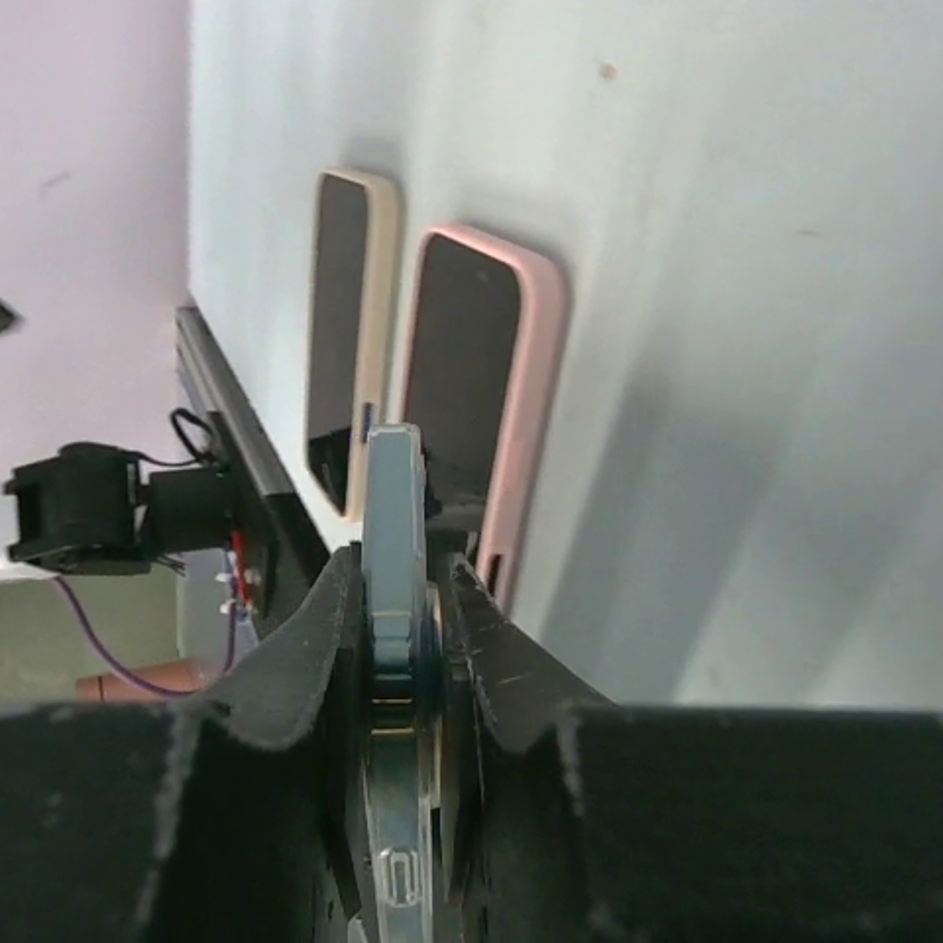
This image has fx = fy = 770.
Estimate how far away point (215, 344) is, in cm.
73.9
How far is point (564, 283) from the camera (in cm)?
20.6
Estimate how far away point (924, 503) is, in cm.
12.4
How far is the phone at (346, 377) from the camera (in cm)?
33.5
